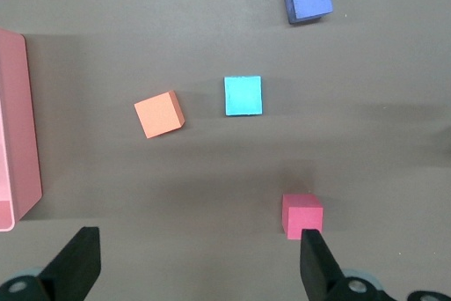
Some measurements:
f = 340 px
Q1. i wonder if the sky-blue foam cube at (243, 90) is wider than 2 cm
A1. Yes.

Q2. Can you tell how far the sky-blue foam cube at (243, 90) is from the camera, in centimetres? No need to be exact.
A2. Around 55 cm.

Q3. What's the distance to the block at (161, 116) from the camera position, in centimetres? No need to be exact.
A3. The camera is 55 cm from the block at (161, 116).

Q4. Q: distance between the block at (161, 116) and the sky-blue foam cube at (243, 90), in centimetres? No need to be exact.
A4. 14 cm or so.

